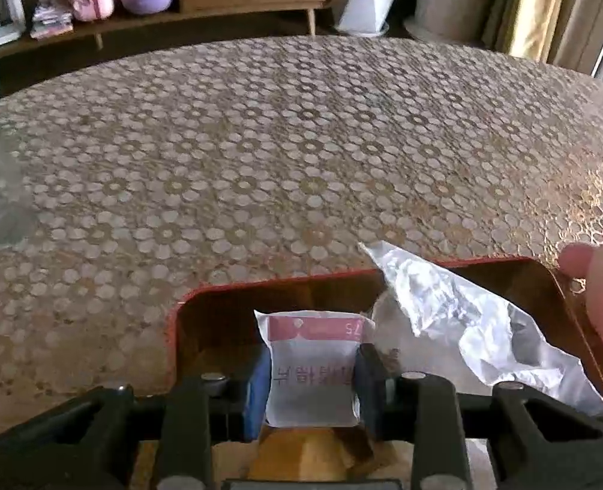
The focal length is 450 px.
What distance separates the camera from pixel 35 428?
72mm

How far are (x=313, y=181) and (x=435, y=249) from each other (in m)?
0.099

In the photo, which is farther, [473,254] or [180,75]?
[180,75]

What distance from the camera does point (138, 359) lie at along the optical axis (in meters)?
0.225

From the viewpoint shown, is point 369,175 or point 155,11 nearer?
point 369,175

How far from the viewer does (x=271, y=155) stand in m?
0.338

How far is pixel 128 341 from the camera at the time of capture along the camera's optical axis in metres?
0.232

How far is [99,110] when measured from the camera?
1.215 feet

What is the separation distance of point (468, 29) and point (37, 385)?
1751mm

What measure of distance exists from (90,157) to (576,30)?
166.3 cm

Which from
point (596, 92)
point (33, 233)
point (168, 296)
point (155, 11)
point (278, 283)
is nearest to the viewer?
point (278, 283)

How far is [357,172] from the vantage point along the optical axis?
0.330 m

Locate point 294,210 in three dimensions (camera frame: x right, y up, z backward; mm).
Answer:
(-4, 23, -302)

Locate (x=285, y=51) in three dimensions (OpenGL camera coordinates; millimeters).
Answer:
(-18, 207, -452)

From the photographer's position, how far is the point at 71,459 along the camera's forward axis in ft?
0.201

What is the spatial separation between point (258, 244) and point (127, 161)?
0.439 feet

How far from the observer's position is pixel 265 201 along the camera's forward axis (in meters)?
0.306

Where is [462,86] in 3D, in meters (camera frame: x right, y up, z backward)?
(0.170, 0.169, -0.436)

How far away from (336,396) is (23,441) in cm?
10.6

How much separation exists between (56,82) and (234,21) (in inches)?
48.18

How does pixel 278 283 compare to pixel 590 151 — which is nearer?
pixel 278 283

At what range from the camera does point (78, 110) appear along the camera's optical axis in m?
0.371

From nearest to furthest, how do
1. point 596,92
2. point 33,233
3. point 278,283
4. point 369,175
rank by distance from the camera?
1. point 278,283
2. point 33,233
3. point 369,175
4. point 596,92
